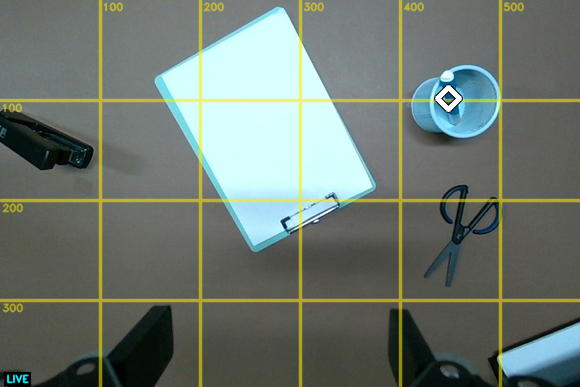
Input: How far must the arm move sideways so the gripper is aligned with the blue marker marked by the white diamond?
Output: Right: 7.7 inches
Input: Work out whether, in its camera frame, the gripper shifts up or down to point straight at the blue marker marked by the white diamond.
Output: Up
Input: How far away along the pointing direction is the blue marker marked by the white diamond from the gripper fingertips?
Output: 13.0 inches
